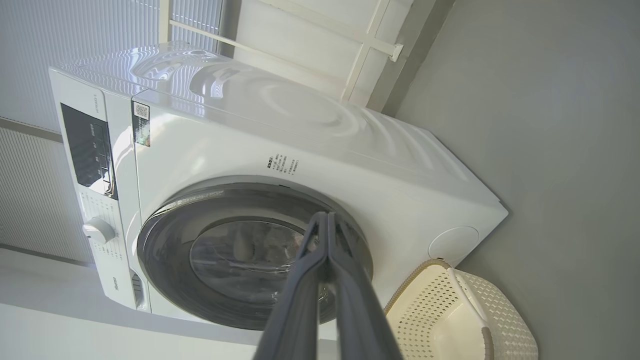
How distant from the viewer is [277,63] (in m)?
1.073

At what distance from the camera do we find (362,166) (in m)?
0.403

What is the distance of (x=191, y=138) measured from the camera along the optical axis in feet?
1.184

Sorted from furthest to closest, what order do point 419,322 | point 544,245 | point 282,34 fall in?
point 282,34 → point 419,322 → point 544,245

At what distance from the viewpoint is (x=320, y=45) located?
1.043 m

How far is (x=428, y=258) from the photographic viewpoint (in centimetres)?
53.0

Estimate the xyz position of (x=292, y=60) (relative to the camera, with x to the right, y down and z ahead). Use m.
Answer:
(-0.120, -0.513, 1.072)

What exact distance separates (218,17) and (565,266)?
4.159ft

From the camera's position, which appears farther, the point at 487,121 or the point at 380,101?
the point at 380,101

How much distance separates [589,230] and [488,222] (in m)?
0.145

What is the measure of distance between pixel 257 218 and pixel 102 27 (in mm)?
1161

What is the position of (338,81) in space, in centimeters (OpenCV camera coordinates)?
(8.7, -44.2, 112.6)

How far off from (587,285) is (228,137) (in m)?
0.573

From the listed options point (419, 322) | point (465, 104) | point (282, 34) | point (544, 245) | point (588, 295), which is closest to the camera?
point (588, 295)

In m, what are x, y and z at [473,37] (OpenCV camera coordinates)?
(0.475, -0.437, 0.745)

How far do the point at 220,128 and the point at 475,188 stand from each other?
0.492 m

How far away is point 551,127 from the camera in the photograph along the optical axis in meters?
0.452

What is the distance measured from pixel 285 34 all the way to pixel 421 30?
54.0 cm

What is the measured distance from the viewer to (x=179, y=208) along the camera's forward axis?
1.253ft

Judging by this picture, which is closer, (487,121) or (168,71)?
(168,71)

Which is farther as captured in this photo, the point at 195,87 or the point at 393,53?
the point at 393,53

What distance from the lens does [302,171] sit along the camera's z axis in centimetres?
39.9

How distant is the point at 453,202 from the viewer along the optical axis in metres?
0.445
